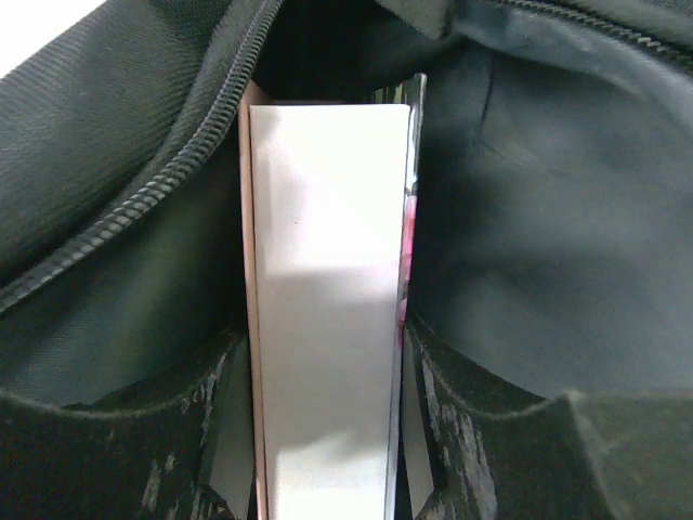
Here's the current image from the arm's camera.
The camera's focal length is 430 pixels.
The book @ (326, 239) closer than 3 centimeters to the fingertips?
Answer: No
